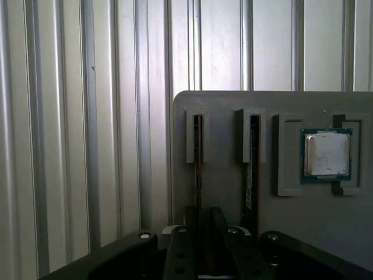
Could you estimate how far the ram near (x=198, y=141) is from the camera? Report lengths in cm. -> 15.0
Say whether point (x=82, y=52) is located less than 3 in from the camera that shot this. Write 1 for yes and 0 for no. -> 0
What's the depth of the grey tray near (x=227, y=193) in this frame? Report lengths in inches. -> 6.6
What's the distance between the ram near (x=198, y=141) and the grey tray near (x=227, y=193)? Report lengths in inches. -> 1.9
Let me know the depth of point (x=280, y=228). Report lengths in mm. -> 172
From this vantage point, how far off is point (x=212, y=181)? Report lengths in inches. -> 6.6
